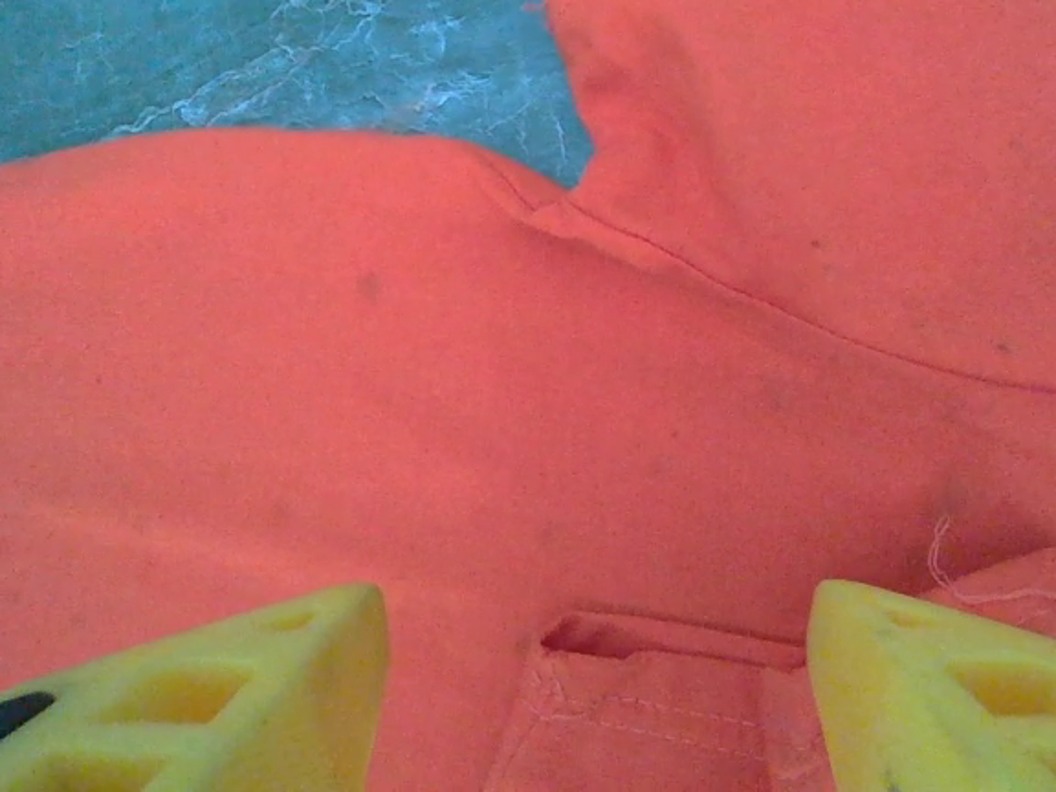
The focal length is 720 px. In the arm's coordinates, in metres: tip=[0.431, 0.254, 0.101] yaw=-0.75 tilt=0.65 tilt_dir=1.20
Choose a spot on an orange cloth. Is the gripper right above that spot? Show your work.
Orange cloth: at (840, 305)
Spot straight below the gripper: (686, 540)
Gap right in the picture: about 0.037 m
Gap up in the picture: about 0.055 m
Picture right, in the arm's axes = (cos(yaw), sin(yaw)) = (cos(-0.75), sin(-0.75)) = (0.732, -0.682)
Picture up, in the arm's axes = (-sin(yaw), cos(yaw)) = (0.682, 0.732)
Move = gap right * picture right + gap up * picture up = 0.037 * (0.732, -0.682) + 0.055 * (0.682, 0.732) = (0.065, 0.015) m
Target = tip + move = (0.431, 0.254) + (0.065, 0.015) = (0.496, 0.269) m
Distance to move = sqrt(0.065^2 + 0.015^2) = 0.067 m
Lined up (within 0.02 m)? 0.067 >= 0.02, so no
